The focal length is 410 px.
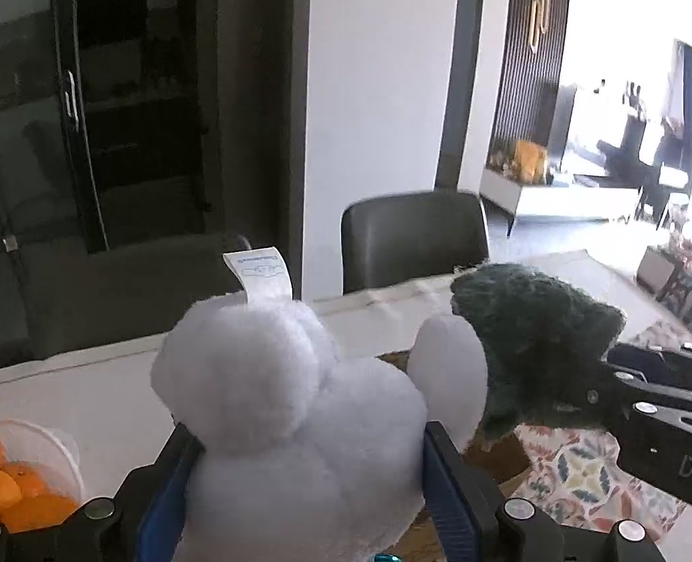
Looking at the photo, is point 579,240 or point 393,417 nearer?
point 393,417

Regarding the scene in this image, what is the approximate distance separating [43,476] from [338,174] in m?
1.357

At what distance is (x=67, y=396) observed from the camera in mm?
435

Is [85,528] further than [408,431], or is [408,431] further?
[408,431]

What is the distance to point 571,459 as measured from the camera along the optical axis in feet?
1.417

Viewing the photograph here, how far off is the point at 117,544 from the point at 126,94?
1552mm

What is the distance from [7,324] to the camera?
1229mm

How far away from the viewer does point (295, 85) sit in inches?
49.00

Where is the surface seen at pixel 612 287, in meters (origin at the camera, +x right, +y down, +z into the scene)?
(0.623, -0.002, 0.816)

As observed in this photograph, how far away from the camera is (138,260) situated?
21.05 inches

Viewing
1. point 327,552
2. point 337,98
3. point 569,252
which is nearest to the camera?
point 327,552

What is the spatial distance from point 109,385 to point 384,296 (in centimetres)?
45.0

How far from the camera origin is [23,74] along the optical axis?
871mm

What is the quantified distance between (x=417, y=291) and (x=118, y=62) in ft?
4.195

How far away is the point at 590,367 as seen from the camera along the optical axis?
12.6 cm

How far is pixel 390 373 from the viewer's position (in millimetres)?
112

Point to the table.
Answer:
[99,379]

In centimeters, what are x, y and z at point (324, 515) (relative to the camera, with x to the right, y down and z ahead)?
(-0.4, 5.4, 8.4)
